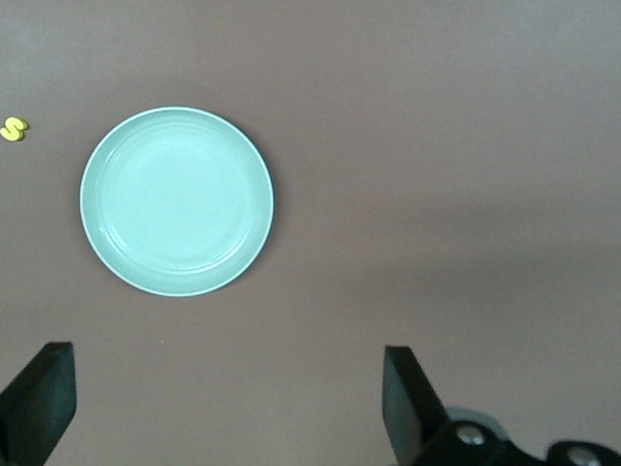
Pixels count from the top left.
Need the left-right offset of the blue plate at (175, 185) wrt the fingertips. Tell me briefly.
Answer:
Just about 3.3 inches left.
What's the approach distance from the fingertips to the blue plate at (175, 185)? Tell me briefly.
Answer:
Looks like 15.7 inches.
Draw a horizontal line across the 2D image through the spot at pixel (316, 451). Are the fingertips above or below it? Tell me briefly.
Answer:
The fingertips appear above the spot at pixel (316, 451) in the 2D image.
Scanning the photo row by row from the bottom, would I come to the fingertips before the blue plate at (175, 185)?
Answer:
Yes.
